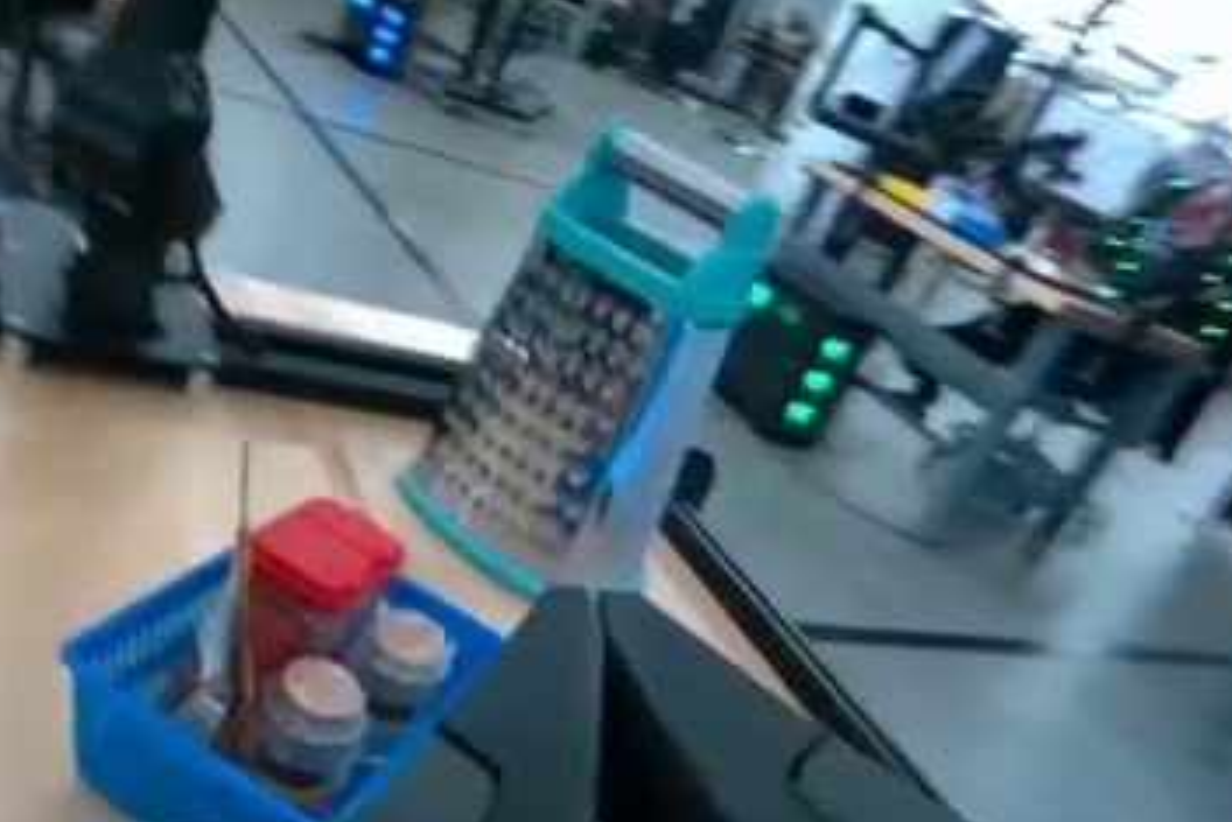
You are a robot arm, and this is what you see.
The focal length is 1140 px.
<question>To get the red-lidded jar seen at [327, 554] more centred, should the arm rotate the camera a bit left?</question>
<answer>Yes</answer>
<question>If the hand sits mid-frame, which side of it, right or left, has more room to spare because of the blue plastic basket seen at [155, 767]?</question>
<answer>Right</answer>
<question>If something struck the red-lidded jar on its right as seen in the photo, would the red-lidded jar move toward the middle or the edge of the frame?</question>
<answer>The edge</answer>
